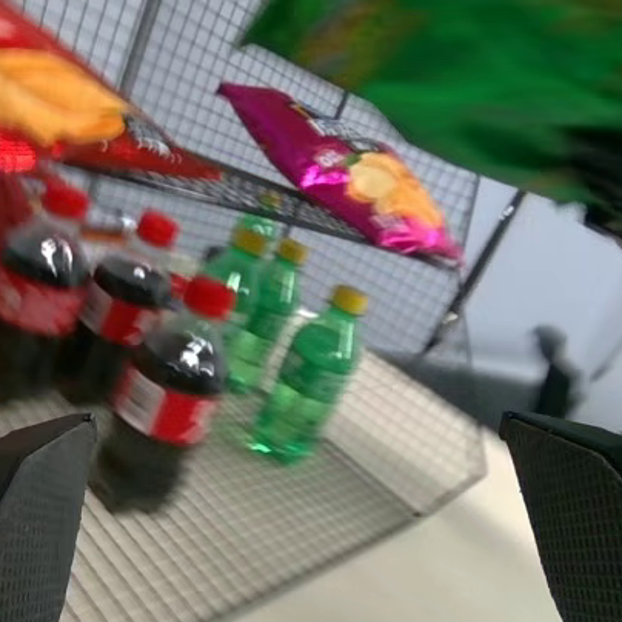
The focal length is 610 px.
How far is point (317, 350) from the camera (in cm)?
47.8
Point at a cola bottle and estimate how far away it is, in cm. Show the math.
Location: (163, 404)
Endpoints: (121, 511), (213, 280)
Apparent span = √((213 − 121)² + (511 − 280)²) = 249 px
Physical span ≈ 15.6 cm
Depth = focal length × physical span ÷ apparent span = 610 × 15.6 ÷ 249 = 38.2 cm
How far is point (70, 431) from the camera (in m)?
0.09
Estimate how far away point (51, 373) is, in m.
0.43
